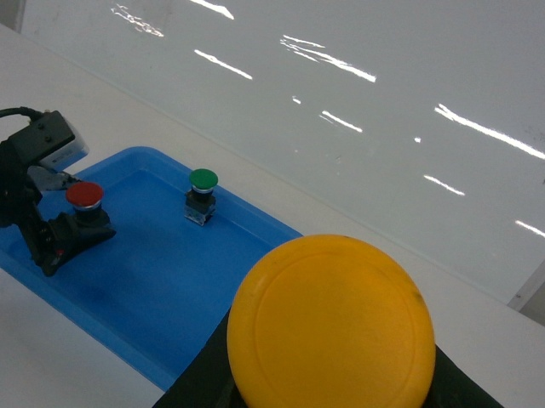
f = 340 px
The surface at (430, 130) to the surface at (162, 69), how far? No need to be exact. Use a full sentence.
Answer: The estimated distance from the surface at (162, 69) to the surface at (430, 130) is 51 cm.
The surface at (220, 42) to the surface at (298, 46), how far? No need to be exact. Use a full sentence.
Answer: The estimated distance from the surface at (298, 46) to the surface at (220, 42) is 15 cm.
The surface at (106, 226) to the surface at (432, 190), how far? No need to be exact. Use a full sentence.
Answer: The estimated distance from the surface at (432, 190) to the surface at (106, 226) is 48 cm.
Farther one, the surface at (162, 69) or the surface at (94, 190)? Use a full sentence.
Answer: Looking at the surface at (162, 69) and the surface at (94, 190), the one further back is the surface at (162, 69).
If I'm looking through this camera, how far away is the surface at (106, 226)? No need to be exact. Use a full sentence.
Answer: The surface at (106, 226) lies at roughly 41 cm from the camera.
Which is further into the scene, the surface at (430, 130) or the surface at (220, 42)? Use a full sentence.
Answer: Measured from the camera, the farther of the surface at (430, 130) and the surface at (220, 42) is the surface at (220, 42).
